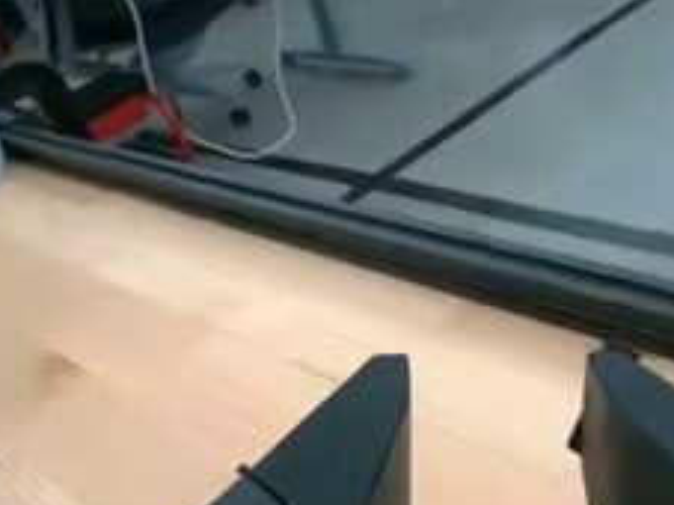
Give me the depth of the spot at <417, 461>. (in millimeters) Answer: About 329 mm.
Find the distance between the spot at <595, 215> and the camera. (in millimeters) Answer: About 2031 mm.
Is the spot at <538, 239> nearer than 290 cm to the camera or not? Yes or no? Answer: Yes.
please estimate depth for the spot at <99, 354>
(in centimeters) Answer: About 45.2 cm.
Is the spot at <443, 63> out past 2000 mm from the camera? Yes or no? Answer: Yes.
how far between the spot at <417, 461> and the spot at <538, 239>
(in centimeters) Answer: About 173.5 cm.
